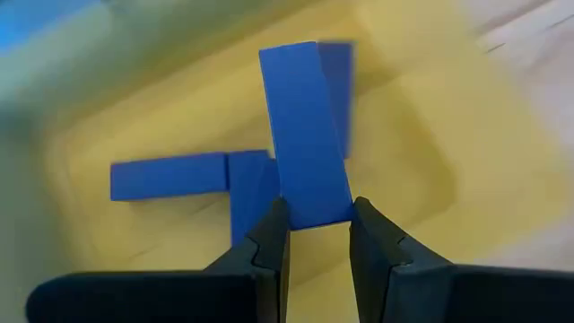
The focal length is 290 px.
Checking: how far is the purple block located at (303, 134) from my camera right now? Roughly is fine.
11 cm
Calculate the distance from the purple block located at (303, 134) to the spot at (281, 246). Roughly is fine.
5 cm
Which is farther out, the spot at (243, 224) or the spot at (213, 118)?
the spot at (213, 118)
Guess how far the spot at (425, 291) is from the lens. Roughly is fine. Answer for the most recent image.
5 cm
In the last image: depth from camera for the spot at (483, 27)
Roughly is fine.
19 cm
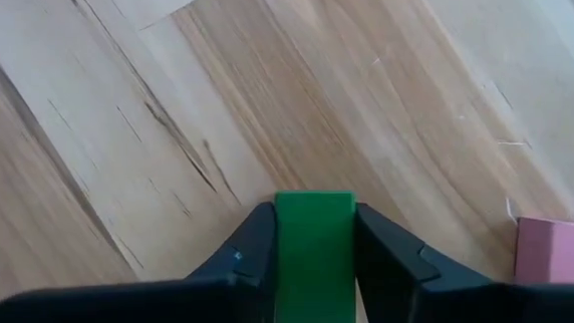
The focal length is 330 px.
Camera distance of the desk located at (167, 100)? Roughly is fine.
11 cm
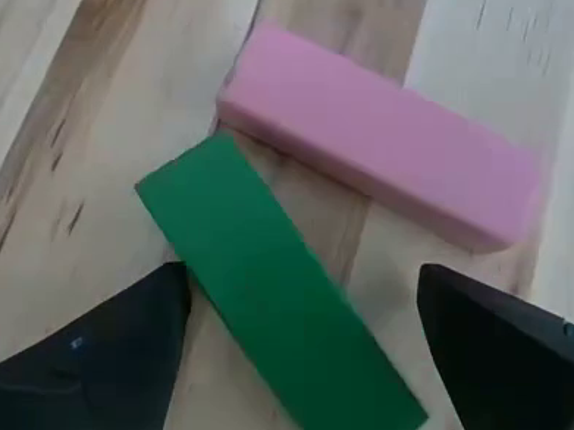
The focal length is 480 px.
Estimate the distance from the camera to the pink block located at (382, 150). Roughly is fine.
9 cm
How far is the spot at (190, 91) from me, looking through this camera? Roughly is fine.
11 cm
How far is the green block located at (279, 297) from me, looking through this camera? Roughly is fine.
9 cm
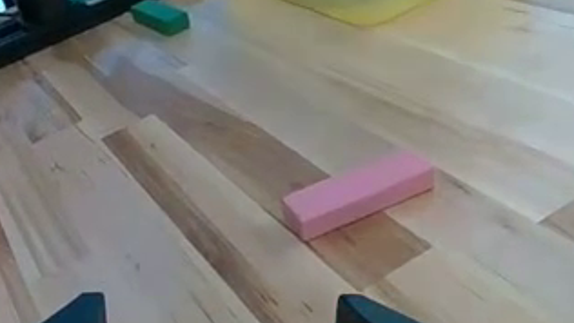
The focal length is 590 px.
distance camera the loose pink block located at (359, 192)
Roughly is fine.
31 cm
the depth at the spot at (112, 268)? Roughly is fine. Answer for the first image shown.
19 cm
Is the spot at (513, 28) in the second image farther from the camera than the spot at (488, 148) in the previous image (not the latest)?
yes
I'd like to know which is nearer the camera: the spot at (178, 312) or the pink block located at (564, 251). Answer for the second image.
the spot at (178, 312)
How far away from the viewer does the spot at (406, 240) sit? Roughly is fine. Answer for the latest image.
29 cm
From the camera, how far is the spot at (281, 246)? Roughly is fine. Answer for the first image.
7 cm
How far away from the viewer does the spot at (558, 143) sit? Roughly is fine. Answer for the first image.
18 cm
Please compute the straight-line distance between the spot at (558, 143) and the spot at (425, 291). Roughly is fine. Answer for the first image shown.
19 cm
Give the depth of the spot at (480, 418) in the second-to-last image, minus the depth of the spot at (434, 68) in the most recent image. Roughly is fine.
-34 cm
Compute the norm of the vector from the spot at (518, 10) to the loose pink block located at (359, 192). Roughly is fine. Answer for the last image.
24 cm
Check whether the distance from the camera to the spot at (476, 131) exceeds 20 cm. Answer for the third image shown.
no
